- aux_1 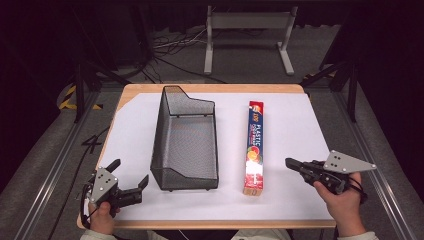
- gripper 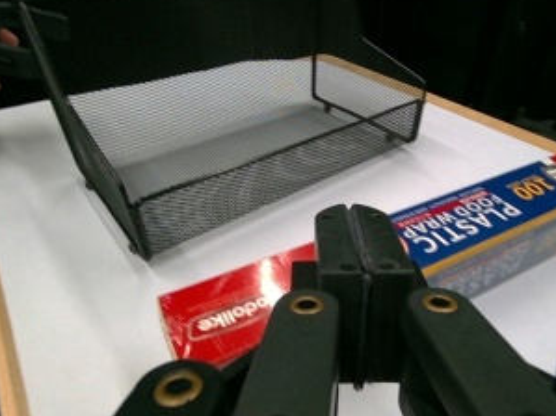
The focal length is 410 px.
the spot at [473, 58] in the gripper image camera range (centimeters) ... 149.1
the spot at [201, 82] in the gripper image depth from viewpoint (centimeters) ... 45.2
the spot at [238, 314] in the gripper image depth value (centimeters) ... 20.3
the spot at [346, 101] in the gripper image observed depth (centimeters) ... 48.7
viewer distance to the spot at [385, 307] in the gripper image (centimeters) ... 7.6
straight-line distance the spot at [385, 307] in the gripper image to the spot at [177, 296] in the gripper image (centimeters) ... 15.8
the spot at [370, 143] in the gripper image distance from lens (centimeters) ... 38.5
